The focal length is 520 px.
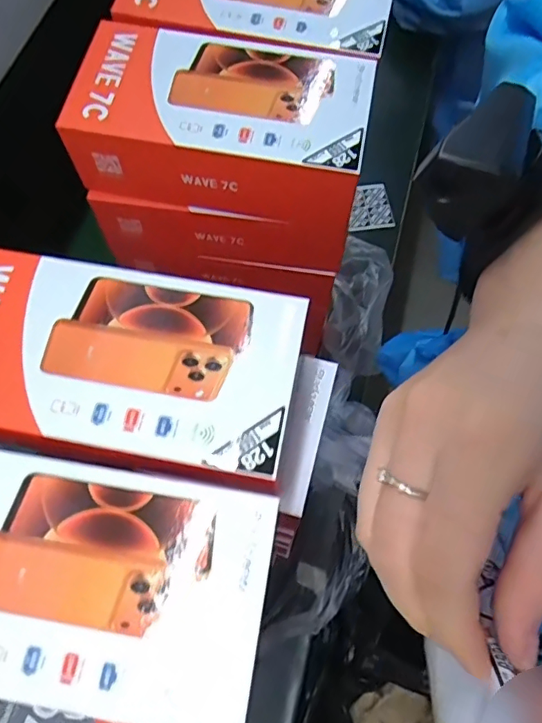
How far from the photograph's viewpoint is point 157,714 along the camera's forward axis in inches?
7.75

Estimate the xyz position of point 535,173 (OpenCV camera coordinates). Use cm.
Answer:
(9.5, -6.7, 18.7)

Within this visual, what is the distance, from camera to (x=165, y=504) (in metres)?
0.225

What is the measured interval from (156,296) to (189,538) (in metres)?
0.119

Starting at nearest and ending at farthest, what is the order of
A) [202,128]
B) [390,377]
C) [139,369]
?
[139,369]
[202,128]
[390,377]

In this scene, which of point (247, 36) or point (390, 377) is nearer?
point (247, 36)

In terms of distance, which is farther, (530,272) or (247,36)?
(247,36)

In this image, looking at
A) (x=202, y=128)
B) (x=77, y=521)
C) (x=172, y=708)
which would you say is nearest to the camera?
(x=172, y=708)

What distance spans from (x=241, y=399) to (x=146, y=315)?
0.213 feet

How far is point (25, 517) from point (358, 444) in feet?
1.434

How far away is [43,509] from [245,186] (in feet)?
0.715

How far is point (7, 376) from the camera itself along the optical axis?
252 millimetres

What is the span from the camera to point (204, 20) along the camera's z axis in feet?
1.152

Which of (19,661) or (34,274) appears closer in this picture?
(19,661)

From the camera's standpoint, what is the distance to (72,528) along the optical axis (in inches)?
8.70

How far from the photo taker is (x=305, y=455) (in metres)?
0.291

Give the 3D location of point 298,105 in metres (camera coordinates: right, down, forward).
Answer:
(0.017, -0.156, 0.318)

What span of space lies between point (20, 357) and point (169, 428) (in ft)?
0.274

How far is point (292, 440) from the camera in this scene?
11.62 inches

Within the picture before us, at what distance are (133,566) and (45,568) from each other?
0.119 ft

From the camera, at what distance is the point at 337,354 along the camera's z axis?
0.685m

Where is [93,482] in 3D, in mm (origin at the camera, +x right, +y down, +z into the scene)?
(-77, 53, 229)

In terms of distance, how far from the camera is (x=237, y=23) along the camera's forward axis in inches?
13.72
